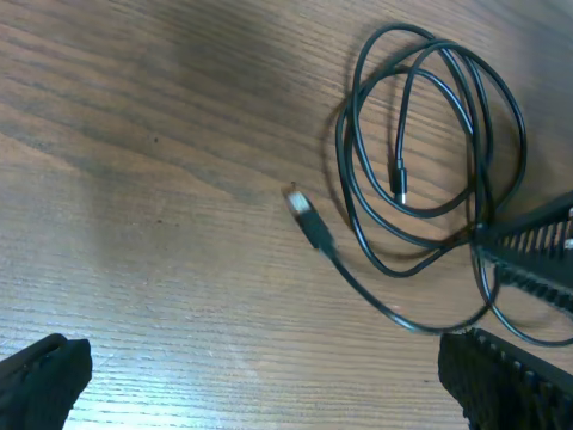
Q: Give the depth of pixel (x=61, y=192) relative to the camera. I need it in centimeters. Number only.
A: 20.1
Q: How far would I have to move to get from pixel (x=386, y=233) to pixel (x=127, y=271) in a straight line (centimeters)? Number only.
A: 17.5
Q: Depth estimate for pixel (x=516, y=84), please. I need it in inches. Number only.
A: 13.5
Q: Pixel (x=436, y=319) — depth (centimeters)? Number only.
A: 29.3
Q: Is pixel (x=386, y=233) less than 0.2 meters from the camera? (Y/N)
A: N
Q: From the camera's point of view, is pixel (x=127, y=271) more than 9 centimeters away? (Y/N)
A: Y
